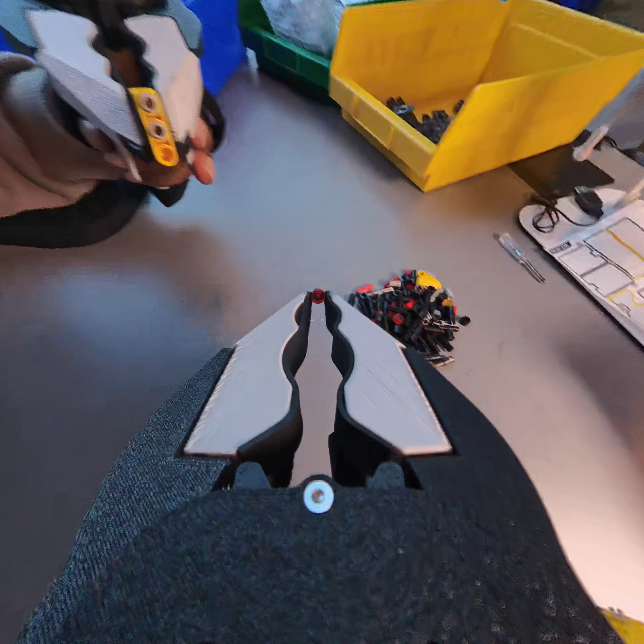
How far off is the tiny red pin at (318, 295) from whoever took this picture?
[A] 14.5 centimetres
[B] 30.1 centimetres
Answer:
A
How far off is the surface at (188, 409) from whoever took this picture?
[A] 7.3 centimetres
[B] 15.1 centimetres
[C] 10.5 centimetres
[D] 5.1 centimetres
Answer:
A
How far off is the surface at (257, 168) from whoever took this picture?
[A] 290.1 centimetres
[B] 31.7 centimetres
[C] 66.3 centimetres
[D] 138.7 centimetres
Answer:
B
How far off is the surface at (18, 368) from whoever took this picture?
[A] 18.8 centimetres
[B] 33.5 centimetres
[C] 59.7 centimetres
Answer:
A
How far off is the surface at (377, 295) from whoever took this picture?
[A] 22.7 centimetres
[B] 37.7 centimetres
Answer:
A
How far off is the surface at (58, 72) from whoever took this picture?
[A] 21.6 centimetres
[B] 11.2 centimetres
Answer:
B
